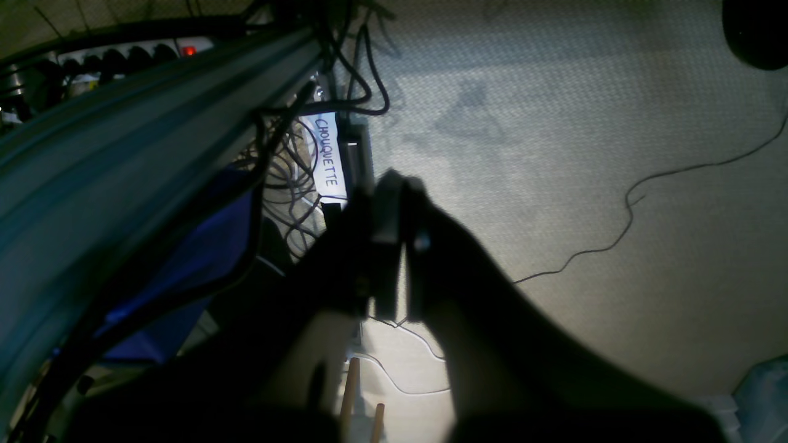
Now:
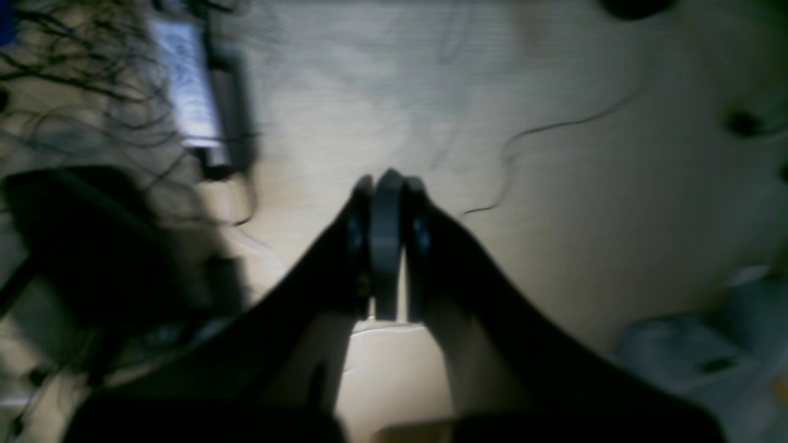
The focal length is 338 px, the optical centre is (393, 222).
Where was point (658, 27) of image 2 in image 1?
out of view
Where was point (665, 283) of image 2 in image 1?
out of view
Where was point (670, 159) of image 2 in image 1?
out of view
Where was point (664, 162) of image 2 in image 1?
out of view
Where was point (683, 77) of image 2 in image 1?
out of view
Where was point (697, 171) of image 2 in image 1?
out of view
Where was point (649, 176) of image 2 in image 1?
out of view
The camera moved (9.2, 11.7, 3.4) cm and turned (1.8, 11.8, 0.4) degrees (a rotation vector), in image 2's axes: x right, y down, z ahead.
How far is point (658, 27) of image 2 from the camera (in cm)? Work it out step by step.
Match in image 1: out of view, so can't triangulate
Depth ≈ 28.8 cm
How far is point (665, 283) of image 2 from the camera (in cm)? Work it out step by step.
Match in image 1: out of view, so can't triangulate
Depth ≈ 47.8 cm
